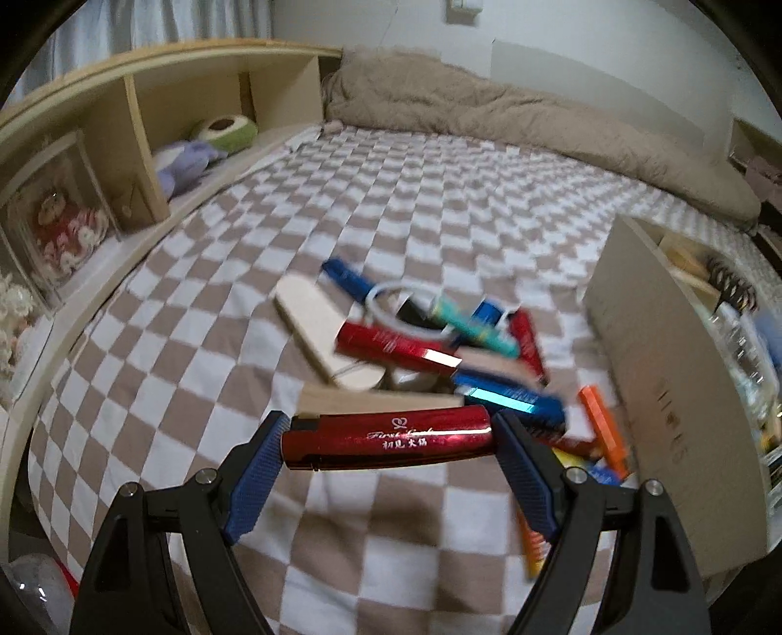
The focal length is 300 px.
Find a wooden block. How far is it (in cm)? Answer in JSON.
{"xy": [316, 400], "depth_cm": 17.5}
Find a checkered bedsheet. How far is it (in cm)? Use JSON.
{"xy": [177, 369], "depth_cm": 19.4}
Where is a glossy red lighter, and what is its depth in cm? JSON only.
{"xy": [416, 437], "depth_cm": 10.5}
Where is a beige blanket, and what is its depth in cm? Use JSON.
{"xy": [392, 91], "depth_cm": 68.5}
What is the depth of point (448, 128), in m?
0.74
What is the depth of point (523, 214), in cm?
41.8
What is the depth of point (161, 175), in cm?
34.8
